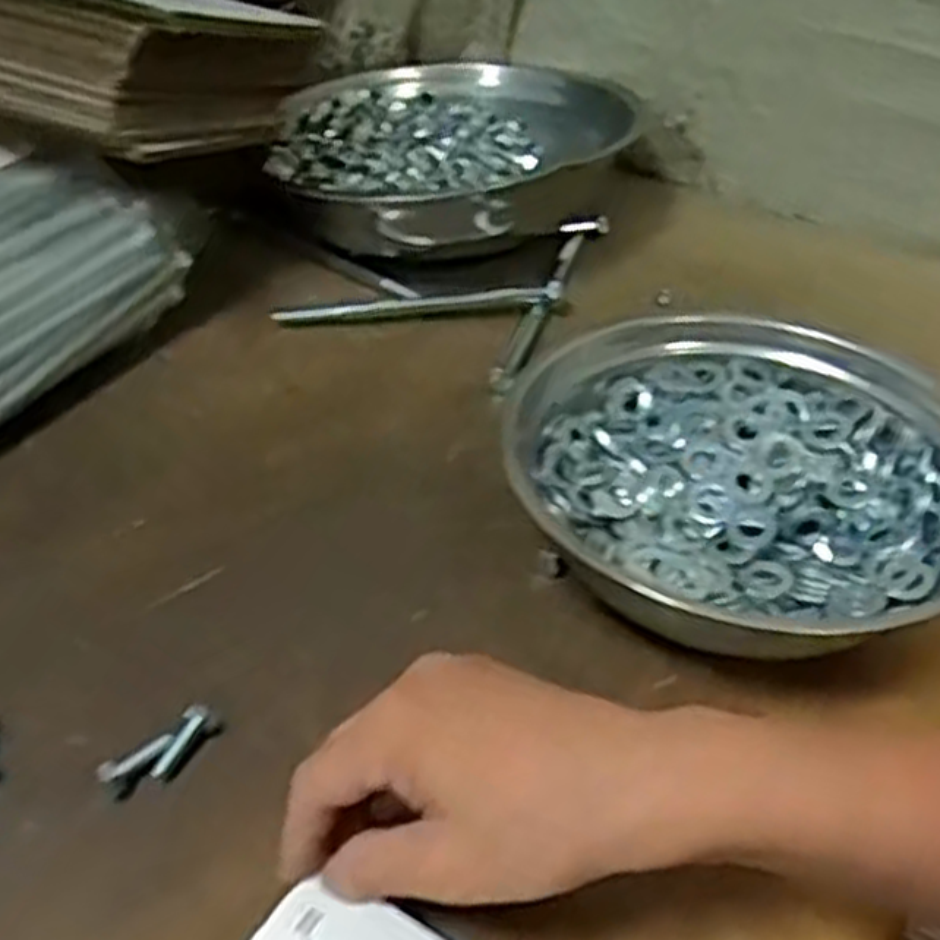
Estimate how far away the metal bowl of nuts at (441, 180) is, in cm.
75.1
